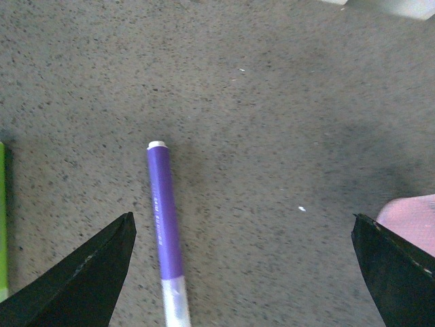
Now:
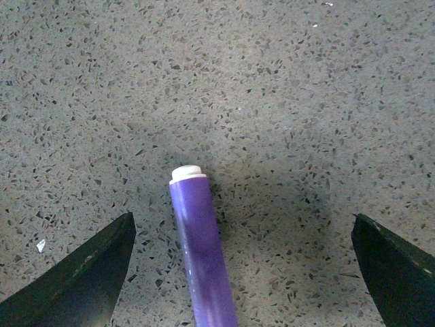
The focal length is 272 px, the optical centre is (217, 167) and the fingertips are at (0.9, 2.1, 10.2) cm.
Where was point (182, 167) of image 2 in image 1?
[155, 141]
